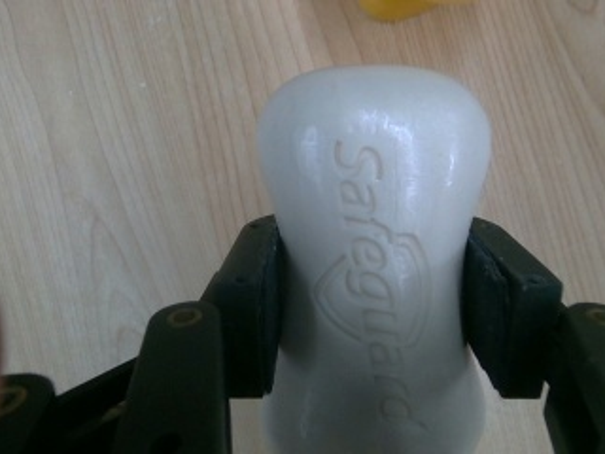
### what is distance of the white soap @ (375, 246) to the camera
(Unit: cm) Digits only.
7.3

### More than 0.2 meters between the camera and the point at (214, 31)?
No.

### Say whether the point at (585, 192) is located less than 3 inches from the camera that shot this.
No.

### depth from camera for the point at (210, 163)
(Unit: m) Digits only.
0.173

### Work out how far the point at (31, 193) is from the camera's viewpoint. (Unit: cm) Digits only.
17.8

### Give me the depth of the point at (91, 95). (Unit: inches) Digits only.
6.9

